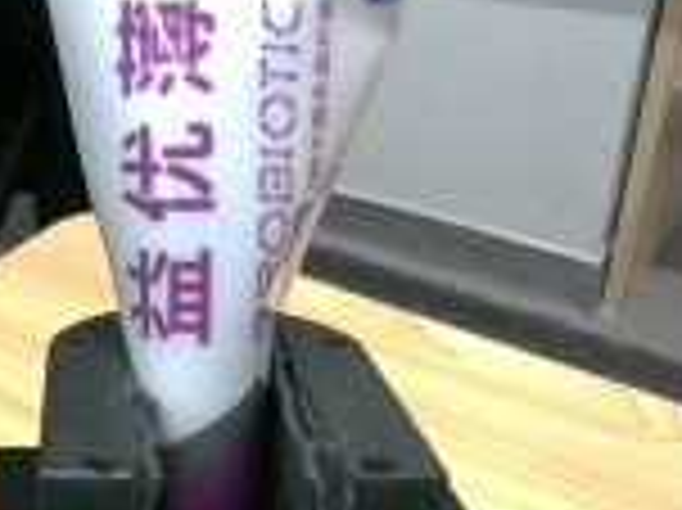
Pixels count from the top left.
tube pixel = (219, 133)
